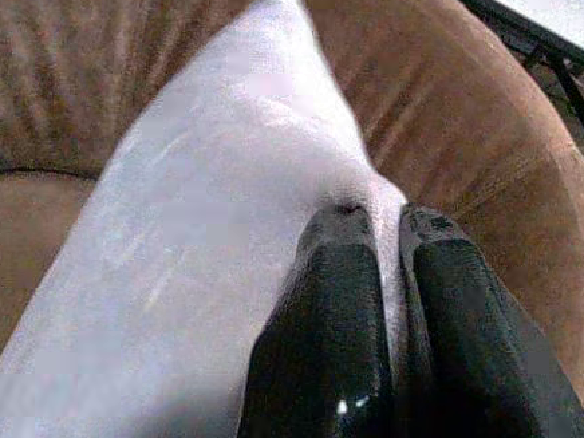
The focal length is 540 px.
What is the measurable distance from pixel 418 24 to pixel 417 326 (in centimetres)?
58.7

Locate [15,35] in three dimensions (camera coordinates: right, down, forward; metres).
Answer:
(-0.273, -0.182, 0.540)

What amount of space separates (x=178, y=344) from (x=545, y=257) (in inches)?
19.89

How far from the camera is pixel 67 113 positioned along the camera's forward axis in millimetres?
616

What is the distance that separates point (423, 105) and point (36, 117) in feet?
1.41

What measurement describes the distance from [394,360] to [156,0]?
584mm

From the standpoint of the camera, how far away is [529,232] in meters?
0.54

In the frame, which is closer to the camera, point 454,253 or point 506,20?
point 454,253

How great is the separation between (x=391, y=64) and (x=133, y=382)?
545 millimetres

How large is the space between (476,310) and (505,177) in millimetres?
550

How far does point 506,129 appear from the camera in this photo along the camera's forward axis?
57.2cm

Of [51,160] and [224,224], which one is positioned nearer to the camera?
[224,224]

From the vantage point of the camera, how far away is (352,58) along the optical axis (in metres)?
0.59

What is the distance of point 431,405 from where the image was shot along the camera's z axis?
0.06 meters

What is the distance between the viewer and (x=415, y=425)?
0.07 meters

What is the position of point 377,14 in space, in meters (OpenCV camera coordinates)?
(0.097, -0.233, 0.589)

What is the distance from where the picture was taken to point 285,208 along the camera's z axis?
0.11m

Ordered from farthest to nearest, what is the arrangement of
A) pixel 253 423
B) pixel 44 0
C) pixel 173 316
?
pixel 44 0 > pixel 173 316 > pixel 253 423

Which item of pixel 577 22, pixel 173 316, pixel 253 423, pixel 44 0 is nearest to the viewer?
pixel 253 423

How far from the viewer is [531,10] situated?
2.558 ft

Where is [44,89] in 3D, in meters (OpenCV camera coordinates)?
(-0.264, -0.140, 0.588)

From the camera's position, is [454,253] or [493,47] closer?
[454,253]

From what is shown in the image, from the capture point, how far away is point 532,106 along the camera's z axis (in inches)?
23.07
